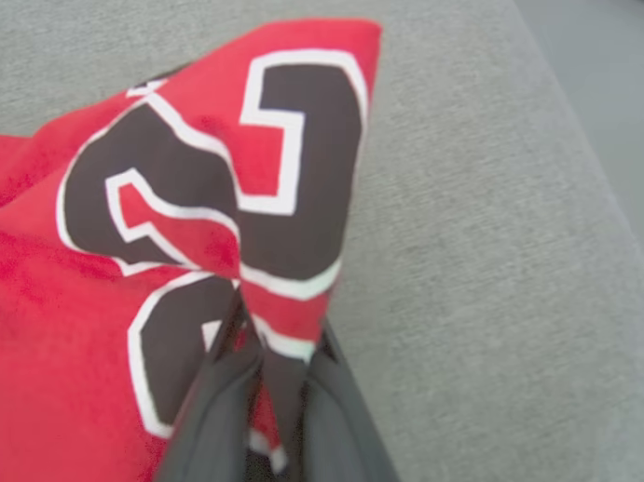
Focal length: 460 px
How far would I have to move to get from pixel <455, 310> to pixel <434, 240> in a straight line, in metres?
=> 0.028 metres
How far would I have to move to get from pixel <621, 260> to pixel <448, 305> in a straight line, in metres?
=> 0.072 metres
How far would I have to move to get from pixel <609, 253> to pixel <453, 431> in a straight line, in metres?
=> 0.093 metres
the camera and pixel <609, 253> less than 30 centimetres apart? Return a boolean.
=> true
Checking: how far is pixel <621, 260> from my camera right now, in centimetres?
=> 18.7 centimetres
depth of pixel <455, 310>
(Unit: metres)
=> 0.174 metres
